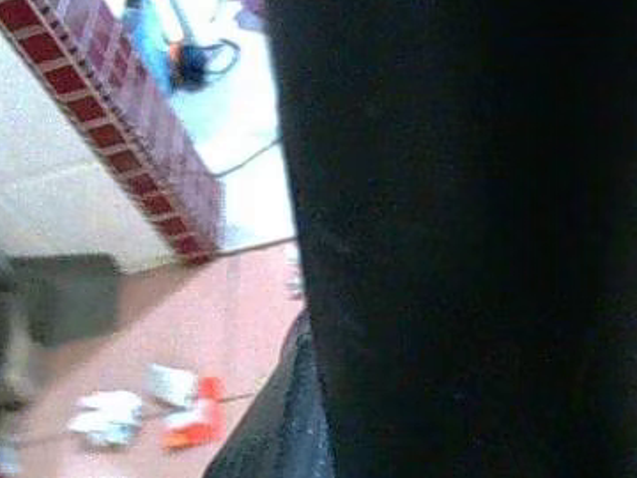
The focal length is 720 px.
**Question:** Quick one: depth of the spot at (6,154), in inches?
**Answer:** 40.9

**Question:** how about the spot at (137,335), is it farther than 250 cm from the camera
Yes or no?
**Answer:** No.

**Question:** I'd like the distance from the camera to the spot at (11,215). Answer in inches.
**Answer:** 44.2

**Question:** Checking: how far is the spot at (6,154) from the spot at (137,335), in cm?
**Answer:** 32.2

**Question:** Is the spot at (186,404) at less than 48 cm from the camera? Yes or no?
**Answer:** No.

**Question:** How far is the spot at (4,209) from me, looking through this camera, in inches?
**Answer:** 44.0

